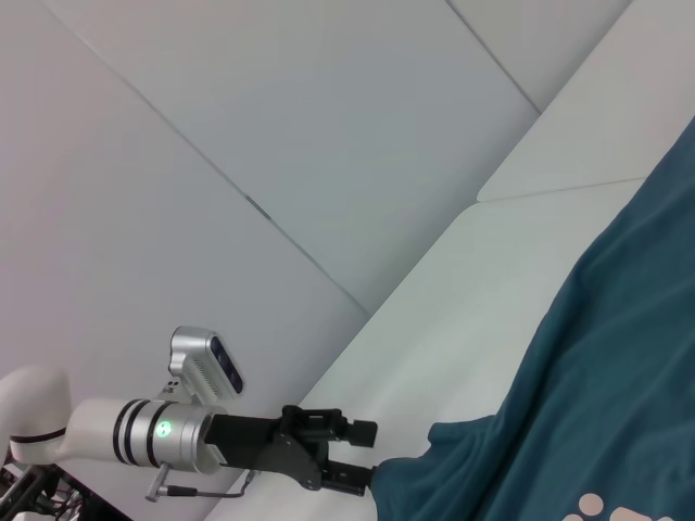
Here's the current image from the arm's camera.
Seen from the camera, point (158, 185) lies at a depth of 84.2 cm.
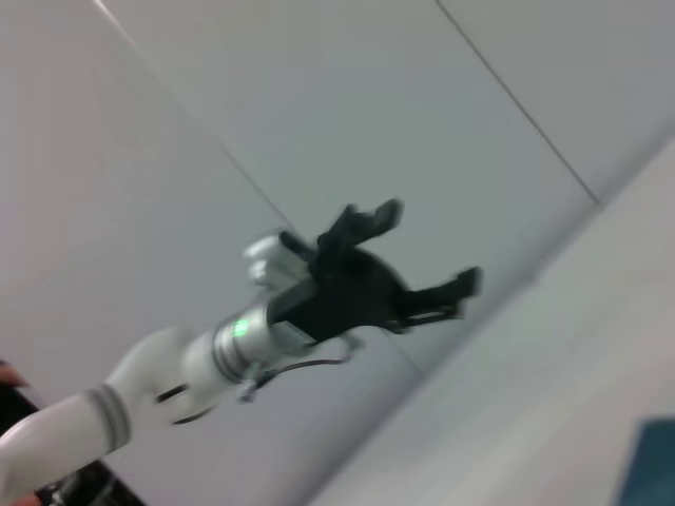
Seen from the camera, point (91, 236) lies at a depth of 87.2 cm.
